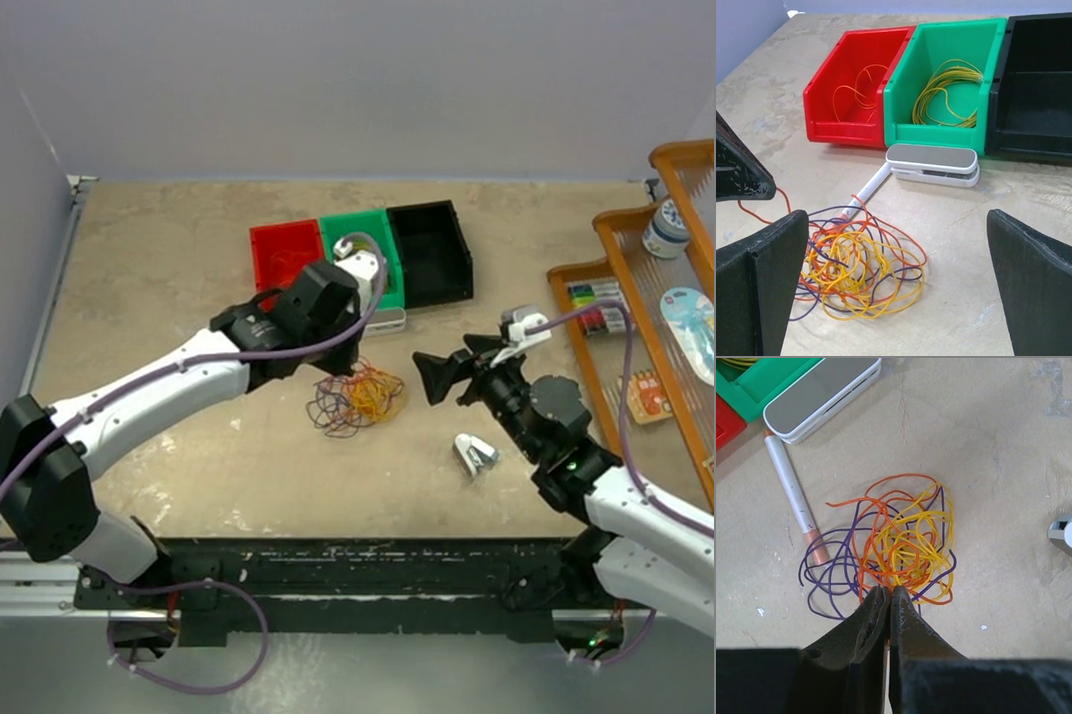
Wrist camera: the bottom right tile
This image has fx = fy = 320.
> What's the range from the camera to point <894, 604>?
11.4 cm
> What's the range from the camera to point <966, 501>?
30.2 cm
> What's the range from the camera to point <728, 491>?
28.1 cm
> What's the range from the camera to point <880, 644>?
8.4 cm
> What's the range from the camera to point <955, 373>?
29.2 cm
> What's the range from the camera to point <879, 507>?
29.3 cm
